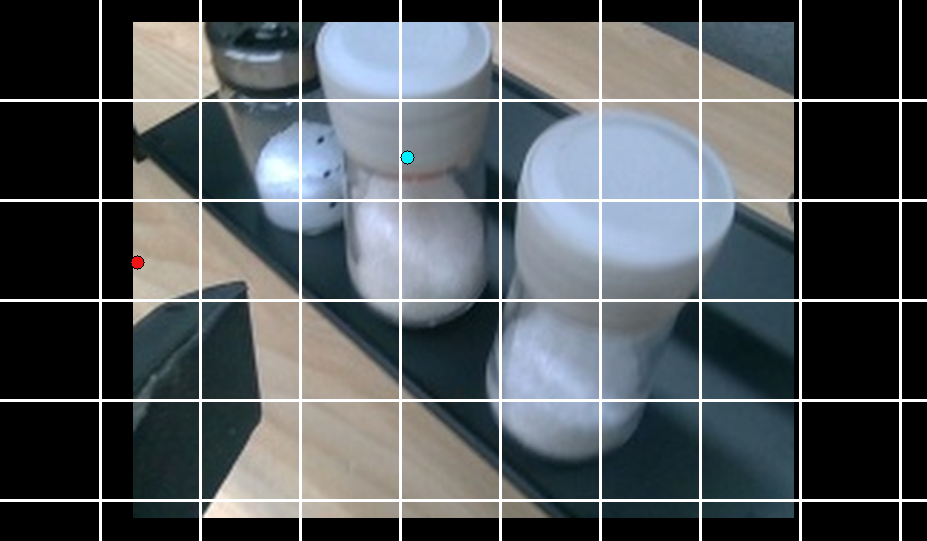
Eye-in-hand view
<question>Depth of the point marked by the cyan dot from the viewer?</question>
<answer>8.0 inches</answer>
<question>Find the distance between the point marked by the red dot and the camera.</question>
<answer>12.8 inches</answer>
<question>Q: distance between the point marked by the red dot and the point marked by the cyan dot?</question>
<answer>7.8 inches</answer>
